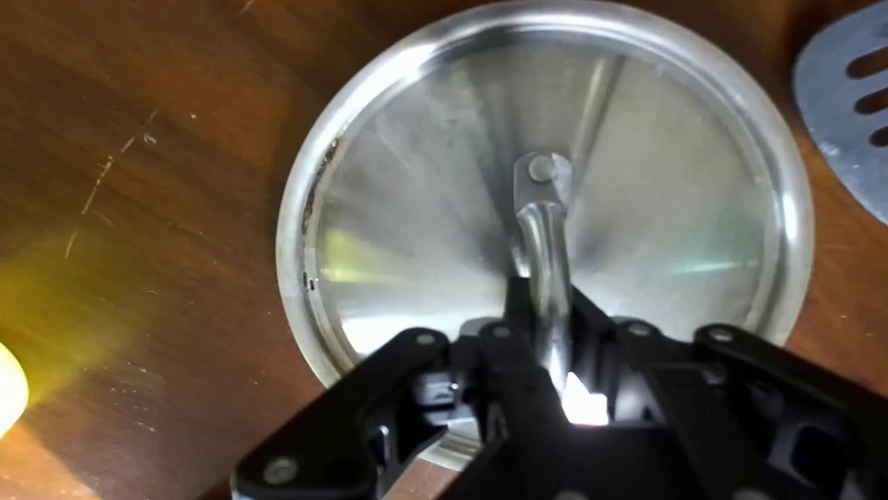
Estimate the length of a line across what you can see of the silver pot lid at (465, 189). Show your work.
True span ≈ 17.1 cm
Edges: (282, 206), (799, 159)
Apparent span = √((799 − 282)² + (206 − 159)²) = 519 px
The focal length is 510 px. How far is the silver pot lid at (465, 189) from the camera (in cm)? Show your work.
Depth = focal length × true span ÷ apparent span = 510 × 17.1 ÷ 519 = 16.8 cm
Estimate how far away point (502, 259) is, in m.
0.181
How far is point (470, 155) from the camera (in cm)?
17.1
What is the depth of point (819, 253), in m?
0.192
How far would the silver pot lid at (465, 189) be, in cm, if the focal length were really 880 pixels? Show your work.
Depth = focal length × true span ÷ apparent span = 880 × 17.1 ÷ 519 = 29.0 cm
